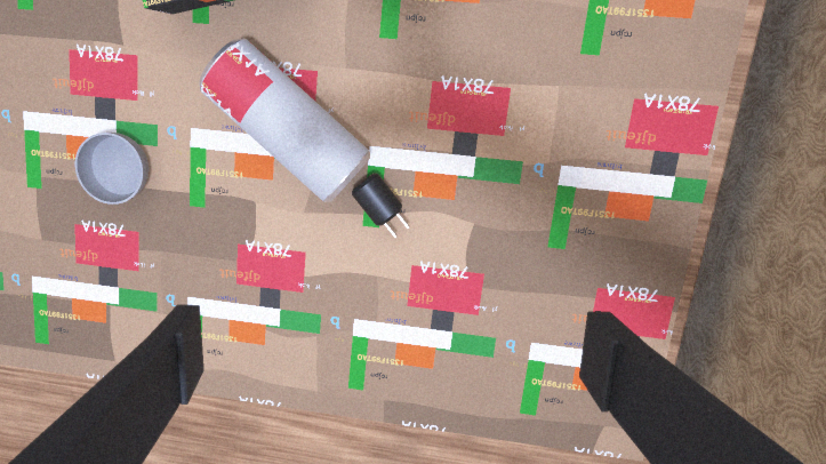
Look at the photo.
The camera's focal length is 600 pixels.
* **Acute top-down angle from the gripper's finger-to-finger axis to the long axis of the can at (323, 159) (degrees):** 41 degrees
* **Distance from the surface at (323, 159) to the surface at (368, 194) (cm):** 5.1 cm
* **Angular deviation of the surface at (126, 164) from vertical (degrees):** 90 degrees
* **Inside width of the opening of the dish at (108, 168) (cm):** 5.6 cm
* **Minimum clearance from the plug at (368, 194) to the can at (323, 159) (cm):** 0.6 cm
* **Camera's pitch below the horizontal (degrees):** 75 degrees
